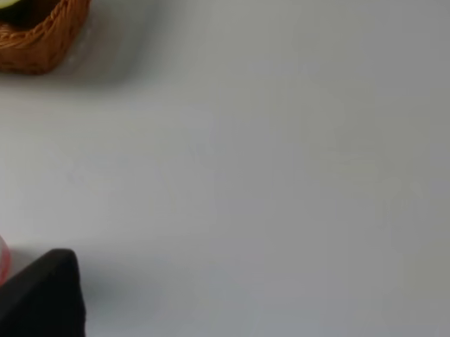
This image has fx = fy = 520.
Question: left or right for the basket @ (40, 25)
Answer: Left.

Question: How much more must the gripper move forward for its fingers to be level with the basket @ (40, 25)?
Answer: About 0.388 meters.

